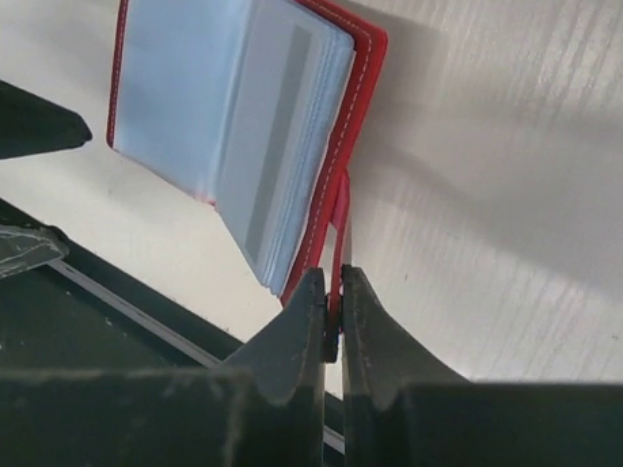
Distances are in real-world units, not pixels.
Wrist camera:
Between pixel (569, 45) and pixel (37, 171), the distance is 29.8 centimetres.
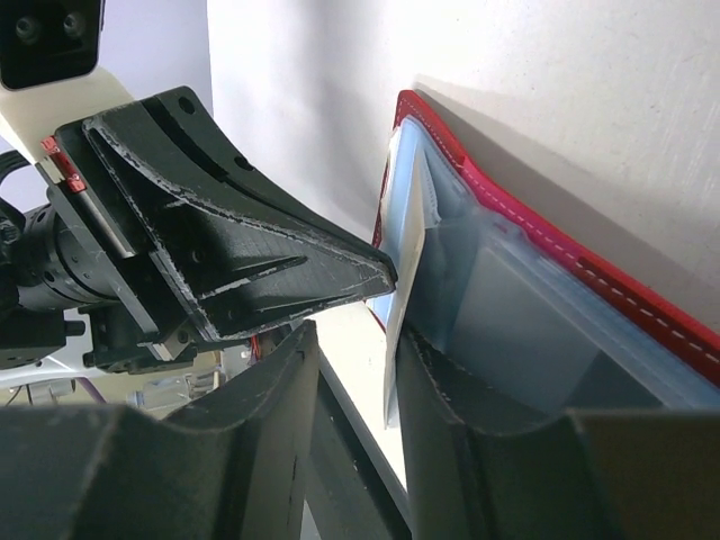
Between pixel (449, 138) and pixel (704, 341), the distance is 9.0 centimetres.
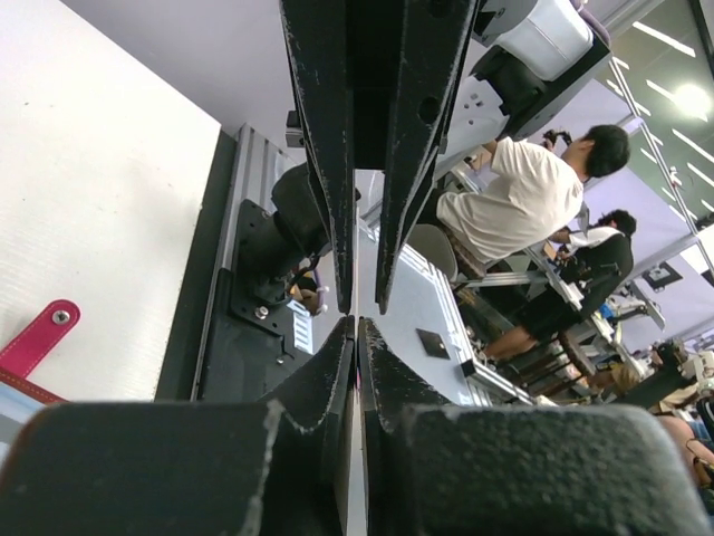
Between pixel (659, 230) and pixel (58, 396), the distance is 442.1 centimetres.
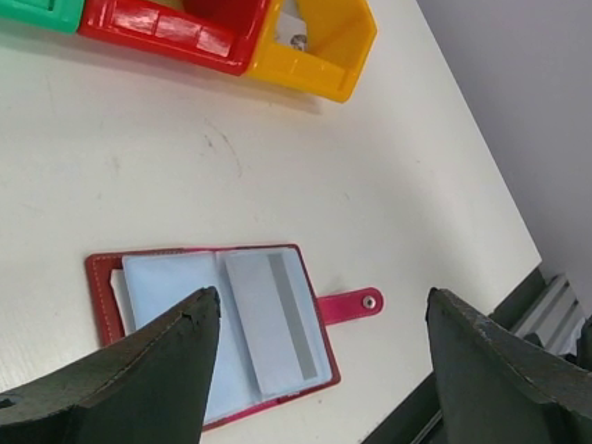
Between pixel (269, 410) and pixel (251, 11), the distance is 25.9 centimetres.
